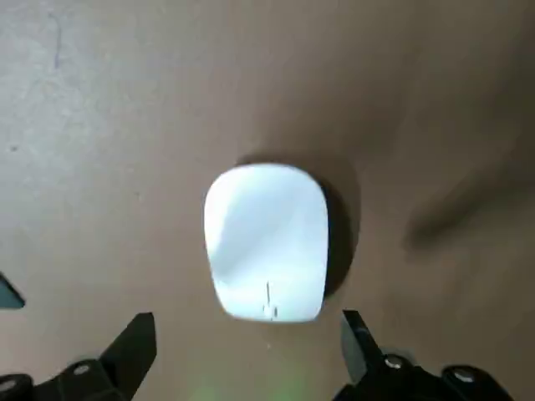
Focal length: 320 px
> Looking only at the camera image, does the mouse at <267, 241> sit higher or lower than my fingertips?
higher
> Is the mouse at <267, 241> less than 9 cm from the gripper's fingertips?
yes
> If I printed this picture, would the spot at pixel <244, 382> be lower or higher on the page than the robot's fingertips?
lower
